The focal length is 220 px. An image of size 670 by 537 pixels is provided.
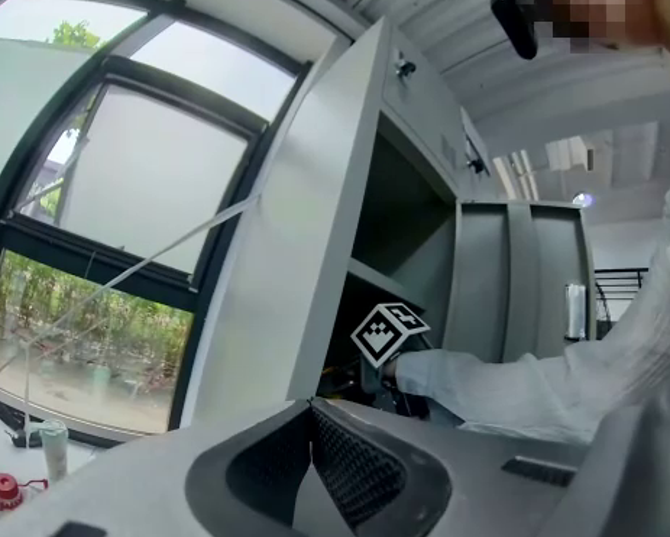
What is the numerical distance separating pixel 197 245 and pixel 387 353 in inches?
31.40

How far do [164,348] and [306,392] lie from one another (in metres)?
0.791

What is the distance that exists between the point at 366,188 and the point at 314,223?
29.2 centimetres

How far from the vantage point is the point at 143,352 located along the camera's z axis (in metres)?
0.588

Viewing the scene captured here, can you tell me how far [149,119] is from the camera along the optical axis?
0.654 metres

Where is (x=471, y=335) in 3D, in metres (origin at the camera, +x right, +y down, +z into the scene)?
(0.229, 0.105, 0.332)

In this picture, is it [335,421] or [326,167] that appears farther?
[326,167]

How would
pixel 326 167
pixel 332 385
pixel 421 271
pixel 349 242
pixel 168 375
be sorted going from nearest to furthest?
pixel 349 242 < pixel 326 167 < pixel 332 385 < pixel 421 271 < pixel 168 375

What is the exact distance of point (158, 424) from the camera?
57.0cm

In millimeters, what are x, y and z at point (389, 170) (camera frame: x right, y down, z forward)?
(106, -187, 404)

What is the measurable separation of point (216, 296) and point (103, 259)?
0.421m

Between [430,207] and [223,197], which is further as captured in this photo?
[223,197]

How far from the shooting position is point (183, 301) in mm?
656

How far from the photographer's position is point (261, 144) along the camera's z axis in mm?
871

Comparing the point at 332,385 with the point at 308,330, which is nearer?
the point at 308,330

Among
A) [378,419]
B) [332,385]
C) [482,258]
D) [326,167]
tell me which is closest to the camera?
[378,419]

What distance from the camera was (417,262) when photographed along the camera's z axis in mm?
468

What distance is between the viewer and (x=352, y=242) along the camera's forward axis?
217 mm

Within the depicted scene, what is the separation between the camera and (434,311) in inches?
15.58

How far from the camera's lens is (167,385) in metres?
0.619

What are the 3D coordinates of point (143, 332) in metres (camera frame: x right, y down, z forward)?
(-0.694, 0.223, 0.598)

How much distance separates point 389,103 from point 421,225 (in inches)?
10.50

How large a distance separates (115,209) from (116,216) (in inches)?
1.19
